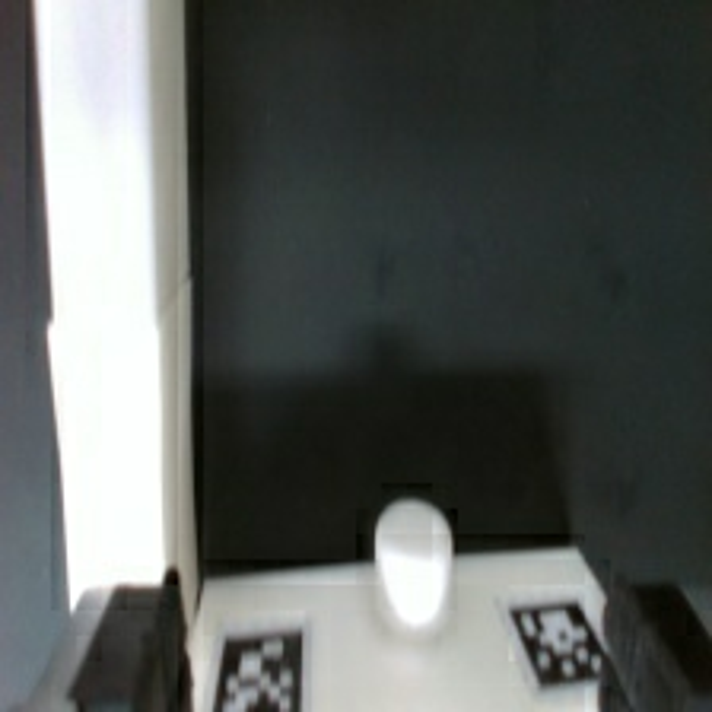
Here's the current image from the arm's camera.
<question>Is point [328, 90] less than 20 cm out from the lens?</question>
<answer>yes</answer>
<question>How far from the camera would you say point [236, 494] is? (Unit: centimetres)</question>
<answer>14.4 cm</answer>
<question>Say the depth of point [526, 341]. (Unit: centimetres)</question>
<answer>14.5 cm</answer>
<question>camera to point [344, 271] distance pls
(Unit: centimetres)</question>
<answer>13.7 cm</answer>
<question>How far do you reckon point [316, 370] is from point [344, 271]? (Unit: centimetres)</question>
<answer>1.8 cm</answer>
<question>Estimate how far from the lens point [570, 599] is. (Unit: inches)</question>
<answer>5.5 in</answer>
